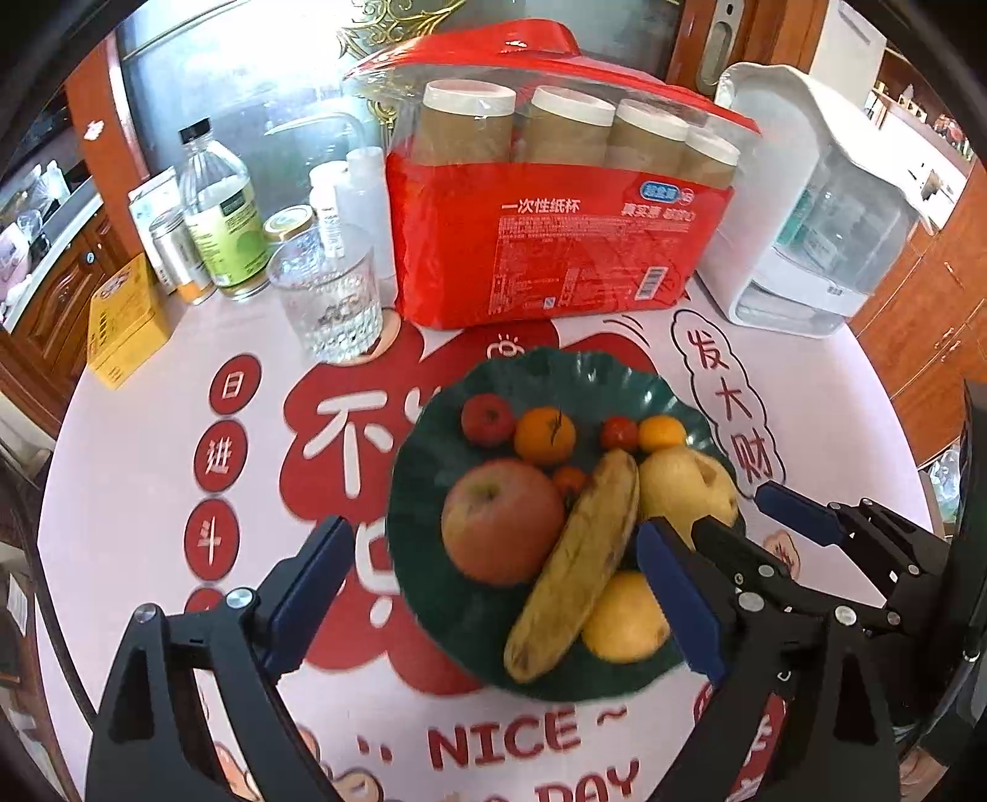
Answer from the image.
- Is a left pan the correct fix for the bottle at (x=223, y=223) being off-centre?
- Yes.
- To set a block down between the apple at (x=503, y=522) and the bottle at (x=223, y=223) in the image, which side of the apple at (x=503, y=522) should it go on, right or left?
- Left.
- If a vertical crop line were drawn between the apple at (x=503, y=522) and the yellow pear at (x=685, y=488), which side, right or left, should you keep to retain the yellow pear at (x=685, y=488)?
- Right.
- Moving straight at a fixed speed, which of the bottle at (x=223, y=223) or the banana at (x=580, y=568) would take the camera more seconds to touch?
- The bottle.
